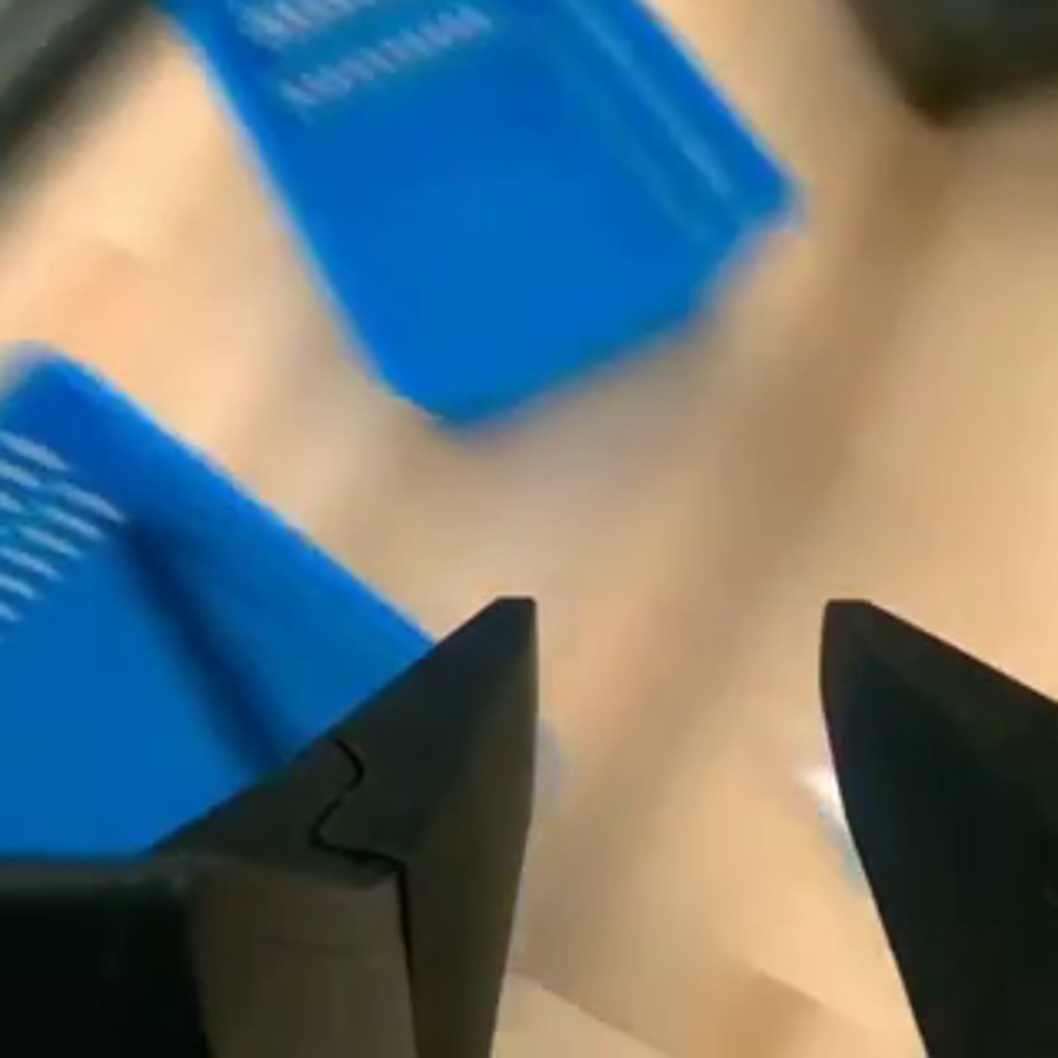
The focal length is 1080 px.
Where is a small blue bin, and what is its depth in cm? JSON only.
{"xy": [530, 187], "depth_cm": 33.3}
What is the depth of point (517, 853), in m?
0.093
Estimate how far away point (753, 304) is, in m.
0.321
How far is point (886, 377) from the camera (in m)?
0.310
